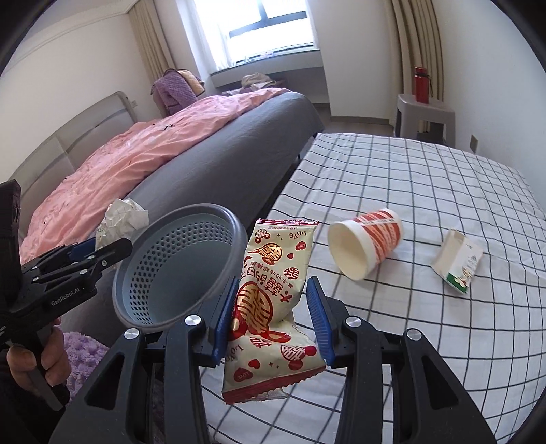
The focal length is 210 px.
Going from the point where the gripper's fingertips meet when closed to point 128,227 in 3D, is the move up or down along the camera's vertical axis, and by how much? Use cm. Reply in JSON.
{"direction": "up", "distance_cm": 3.8}

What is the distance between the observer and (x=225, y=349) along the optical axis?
3.13 inches

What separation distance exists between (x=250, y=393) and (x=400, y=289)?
215mm

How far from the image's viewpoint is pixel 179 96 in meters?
1.492

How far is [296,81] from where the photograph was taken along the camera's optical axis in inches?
77.50

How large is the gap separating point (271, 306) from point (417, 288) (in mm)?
202

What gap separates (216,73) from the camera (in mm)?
2027

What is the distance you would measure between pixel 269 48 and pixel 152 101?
1661mm

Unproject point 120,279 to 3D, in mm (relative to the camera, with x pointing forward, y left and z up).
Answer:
(307, 285, -94)

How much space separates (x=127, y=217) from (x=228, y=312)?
0.149 meters

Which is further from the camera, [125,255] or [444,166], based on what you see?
[444,166]

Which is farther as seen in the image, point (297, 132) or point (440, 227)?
point (297, 132)

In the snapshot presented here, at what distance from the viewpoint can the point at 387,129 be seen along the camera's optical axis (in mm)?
1509

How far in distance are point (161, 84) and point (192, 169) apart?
5.337 feet

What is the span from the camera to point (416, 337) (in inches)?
2.30

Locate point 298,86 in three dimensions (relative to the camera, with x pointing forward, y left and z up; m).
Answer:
(2.016, -0.285, 1.656)

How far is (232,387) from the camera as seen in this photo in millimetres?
70

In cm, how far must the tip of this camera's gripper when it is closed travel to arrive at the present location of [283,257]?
2.0

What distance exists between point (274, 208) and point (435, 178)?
0.340 metres

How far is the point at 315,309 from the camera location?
3.76 inches

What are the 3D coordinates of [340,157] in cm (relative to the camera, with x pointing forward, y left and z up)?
(44.0, -15.1, 16.2)

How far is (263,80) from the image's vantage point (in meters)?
1.873

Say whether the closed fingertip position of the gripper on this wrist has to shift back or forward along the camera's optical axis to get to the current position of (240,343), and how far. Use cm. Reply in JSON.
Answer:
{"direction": "back", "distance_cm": 4.8}

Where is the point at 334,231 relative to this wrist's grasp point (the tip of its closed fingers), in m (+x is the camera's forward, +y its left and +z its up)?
(0.109, -0.070, 0.033)

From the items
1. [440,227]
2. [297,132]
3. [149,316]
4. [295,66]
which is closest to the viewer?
[440,227]

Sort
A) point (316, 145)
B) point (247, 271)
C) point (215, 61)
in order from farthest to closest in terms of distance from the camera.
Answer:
1. point (215, 61)
2. point (316, 145)
3. point (247, 271)

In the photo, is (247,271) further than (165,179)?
No
